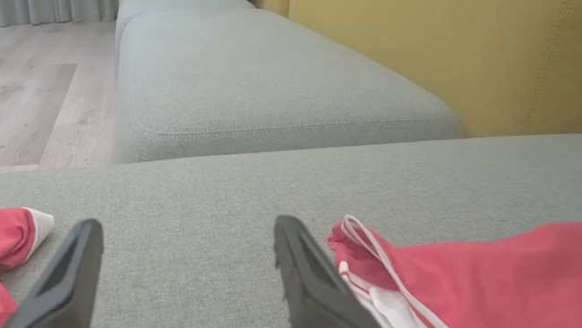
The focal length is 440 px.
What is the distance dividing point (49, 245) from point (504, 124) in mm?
716

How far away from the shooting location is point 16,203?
0.36 metres

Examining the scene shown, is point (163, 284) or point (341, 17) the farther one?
point (341, 17)

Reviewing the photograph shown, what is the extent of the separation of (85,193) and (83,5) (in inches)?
138.97

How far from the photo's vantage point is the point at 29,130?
1.39 meters

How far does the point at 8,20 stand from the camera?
3154 millimetres

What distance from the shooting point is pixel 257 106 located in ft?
2.31

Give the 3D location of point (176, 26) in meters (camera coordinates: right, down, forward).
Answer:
(-0.312, -0.379, 1.194)

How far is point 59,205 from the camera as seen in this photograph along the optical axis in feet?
1.20

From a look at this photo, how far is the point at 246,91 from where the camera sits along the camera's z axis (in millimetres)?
736

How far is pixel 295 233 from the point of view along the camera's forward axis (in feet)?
0.33

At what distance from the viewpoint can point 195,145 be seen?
0.64m

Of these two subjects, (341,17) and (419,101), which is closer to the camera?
(419,101)

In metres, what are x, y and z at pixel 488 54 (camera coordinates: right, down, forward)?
(0.308, -0.173, 0.797)

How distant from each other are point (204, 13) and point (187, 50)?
520 mm

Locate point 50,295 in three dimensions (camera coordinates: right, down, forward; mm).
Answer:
(-42, 23, 69)

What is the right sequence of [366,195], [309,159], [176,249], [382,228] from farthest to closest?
[309,159], [366,195], [382,228], [176,249]

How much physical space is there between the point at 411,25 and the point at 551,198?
2.068 feet

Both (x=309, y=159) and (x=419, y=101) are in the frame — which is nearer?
(x=309, y=159)

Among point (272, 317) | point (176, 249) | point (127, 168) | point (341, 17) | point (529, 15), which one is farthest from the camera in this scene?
point (341, 17)

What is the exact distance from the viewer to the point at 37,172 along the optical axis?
0.44 m

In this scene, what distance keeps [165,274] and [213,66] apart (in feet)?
2.00

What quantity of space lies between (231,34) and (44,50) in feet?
6.39
